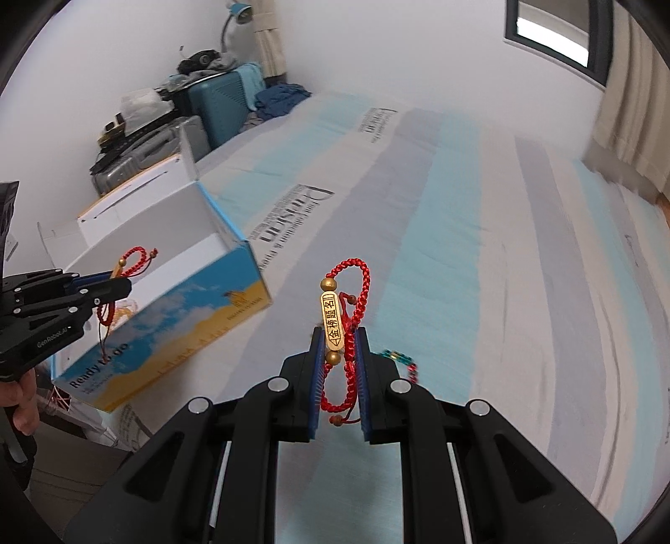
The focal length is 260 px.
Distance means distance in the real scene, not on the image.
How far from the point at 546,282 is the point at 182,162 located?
871mm

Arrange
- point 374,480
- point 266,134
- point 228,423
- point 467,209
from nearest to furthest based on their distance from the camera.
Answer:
point 228,423
point 374,480
point 467,209
point 266,134

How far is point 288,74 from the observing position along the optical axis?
96.7 cm

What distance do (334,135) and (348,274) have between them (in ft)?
1.938

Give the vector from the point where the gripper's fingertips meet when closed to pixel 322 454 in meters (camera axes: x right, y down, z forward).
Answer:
(-0.023, 0.166, 0.104)

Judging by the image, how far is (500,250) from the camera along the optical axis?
435 millimetres

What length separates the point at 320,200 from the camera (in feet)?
1.757

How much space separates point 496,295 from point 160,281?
58.5 centimetres

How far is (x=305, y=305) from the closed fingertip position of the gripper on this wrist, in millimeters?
234

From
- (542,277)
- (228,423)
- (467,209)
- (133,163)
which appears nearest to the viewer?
(228,423)

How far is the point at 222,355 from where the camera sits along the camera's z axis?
12.02 inches

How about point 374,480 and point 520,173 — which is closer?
point 374,480

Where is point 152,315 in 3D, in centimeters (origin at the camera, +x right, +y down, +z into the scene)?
(-20.7, 4.7, 22.3)

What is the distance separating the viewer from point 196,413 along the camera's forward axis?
5.6 cm

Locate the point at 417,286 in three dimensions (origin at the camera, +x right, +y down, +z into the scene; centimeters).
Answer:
(11.5, 2.3, 38.0)

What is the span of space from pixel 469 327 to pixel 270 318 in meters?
0.281

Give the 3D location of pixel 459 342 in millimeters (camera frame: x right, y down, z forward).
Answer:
(160, 95, 314)

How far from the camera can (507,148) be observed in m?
0.705

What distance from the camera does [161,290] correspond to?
375 millimetres

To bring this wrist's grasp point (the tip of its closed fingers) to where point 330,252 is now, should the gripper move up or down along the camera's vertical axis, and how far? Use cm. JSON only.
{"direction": "up", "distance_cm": 7.0}

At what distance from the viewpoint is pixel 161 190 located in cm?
51.3

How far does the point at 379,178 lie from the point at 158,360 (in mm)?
579

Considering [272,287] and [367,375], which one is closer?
[367,375]

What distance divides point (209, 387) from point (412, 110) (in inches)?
42.54

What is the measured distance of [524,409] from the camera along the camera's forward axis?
0.781 feet

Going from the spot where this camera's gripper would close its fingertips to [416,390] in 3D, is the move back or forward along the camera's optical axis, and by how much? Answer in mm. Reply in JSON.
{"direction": "back", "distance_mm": 58}

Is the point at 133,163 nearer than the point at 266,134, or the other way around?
the point at 133,163
